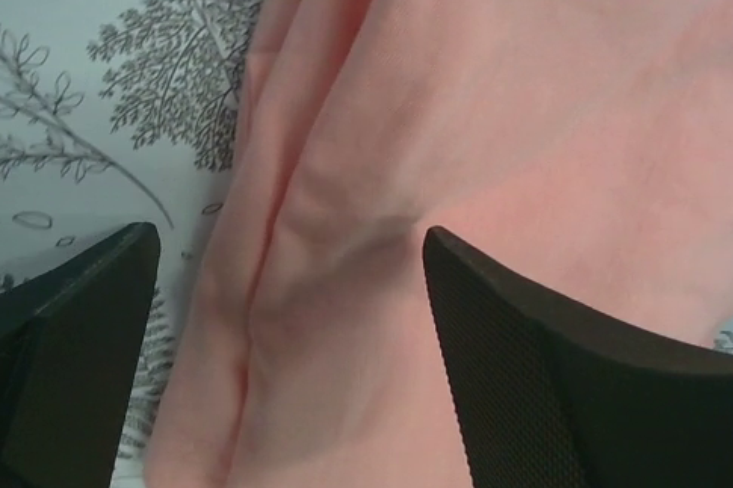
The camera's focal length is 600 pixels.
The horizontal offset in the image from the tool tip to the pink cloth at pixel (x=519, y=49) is 5 cm right.
